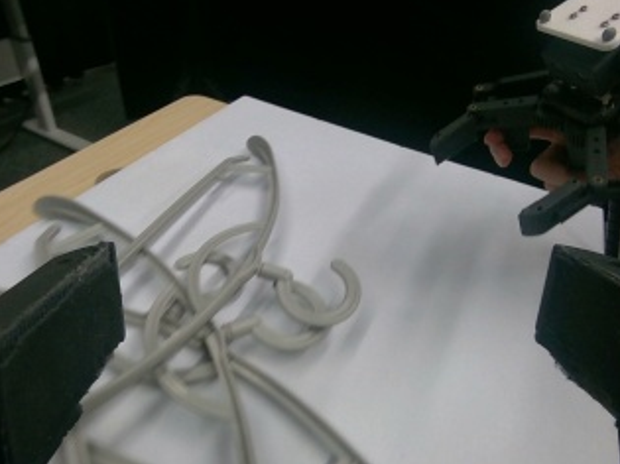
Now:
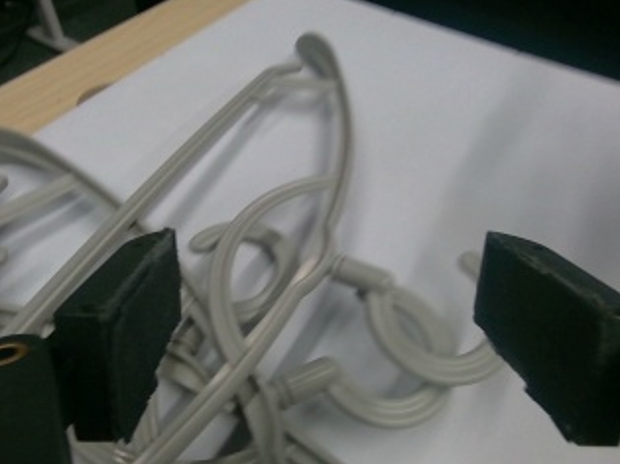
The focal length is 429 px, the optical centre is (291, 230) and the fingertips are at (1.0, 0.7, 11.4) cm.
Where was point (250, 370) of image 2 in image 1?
[208, 320]
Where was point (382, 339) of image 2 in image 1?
[284, 302]
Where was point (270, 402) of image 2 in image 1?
[221, 337]
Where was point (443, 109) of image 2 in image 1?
[345, 182]
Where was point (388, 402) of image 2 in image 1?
[289, 337]
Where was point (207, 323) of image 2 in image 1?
[186, 302]
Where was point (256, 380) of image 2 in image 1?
[213, 325]
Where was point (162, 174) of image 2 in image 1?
[160, 220]
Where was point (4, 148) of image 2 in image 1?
[57, 208]
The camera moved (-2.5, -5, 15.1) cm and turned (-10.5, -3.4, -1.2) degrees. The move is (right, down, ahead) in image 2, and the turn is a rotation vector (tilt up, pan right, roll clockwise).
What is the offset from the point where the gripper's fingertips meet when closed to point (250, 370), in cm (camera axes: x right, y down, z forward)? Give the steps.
Match in image 1: (208, 320)
Lens distortion: small
Corrected for the turn = (208, 320) rotated by (10.5, 3.4, 1.2) degrees = (235, 238)
Shift in y = 238 - 370 = -132 px
Pixels from centre = 238 - 230 = 8 px
Depth = (focal length * move down - pixels from centre * move ahead) / shift = (429 * (-5) - 8 * 15.1) / (-132) = (-2145 - 120.8) / (-132) = -2265.8 / (-132) = 17.2 cm
Right of the camera = (x - centre x) * depth / focal length = (250 - 291) * 17.2 / 429 = -1.6 cm
Down from the camera = (y - centre y) * depth / focal length = (370 - 230) * 17.2 / 429 = 5.6 cm
From the fingertips = (right, down, depth) - fingertips = (-1.6, 5.6, 17.2) - (1.0, 0.7, 11.4) = (-2.6, 4.9, 5.8) cm
Between the fingers? no
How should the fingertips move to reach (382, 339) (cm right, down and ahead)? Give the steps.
Match in image 1: (284, 302)
Lens distortion: small
Corrected for the turn = (284, 302) rotated by (10.5, 3.4, 1.2) degrees = (309, 223)
Shift in y = 223 - 339 = -116 px
Pixels from centre = 223 - 230 = -7 px
Depth = (focal length * move down - pixels from centre * move ahead) / shift = (429 * (-5) - (-7) * 15.1) / (-116) = (-2145 - (-105.7)) / (-116) = -2039.3 / (-116) = 17.6 cm
Right of the camera = (x - centre x) * depth / focal length = (382 - 291) * 17.6 / 429 = 3.7 cm
Down from the camera = (y - centre y) * depth / focal length = (339 - 230) * 17.6 / 429 = 4.5 cm
From the fingertips = (right, down, depth) - fingertips = (3.7, 4.5, 17.6) - (1.0, 0.7, 11.4) = (2.7, 3.8, 6.2) cm
Between the fingers? no
